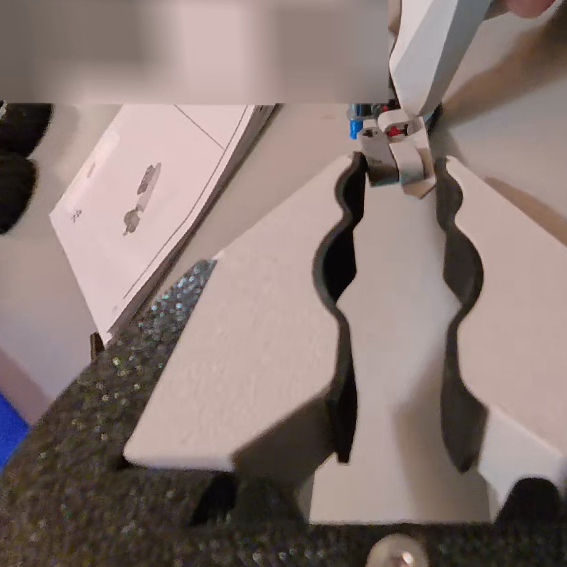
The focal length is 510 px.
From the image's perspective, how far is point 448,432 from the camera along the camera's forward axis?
85mm

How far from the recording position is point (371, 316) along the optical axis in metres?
0.168

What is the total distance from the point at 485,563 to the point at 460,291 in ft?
0.204

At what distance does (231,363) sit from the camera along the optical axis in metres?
0.082

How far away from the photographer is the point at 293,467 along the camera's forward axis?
2.94 inches

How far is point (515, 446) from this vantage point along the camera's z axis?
0.065 metres

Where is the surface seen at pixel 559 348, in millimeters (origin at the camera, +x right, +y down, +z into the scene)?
(42, 10, 73)

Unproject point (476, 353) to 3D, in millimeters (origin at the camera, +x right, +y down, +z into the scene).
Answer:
(30, 11, 75)

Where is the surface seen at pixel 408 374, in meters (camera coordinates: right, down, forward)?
(0.039, 0.027, 0.154)

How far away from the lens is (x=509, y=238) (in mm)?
94

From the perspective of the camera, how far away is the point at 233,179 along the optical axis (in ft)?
0.780

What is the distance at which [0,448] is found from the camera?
25.9 cm

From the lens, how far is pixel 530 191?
0.137m
